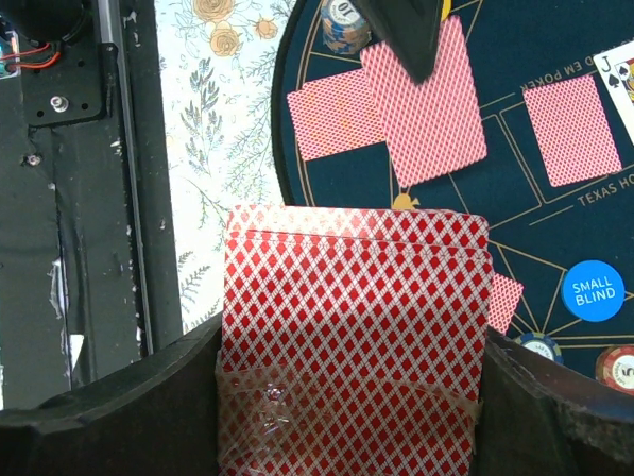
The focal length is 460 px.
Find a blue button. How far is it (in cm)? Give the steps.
Location: (595, 284)
Edge pixels: (562, 291), (623, 291)
Apparent size = 623 − 562 = 61 px
Physical size ≈ 5.0 cm
Distance = focal length × physical size / apparent size = 460 × 5.0 / 61 = 37.7 cm
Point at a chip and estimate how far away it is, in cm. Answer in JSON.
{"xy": [626, 369], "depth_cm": 35.8}
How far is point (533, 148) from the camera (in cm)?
39.1
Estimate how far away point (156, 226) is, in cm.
39.9
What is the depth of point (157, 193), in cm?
40.2
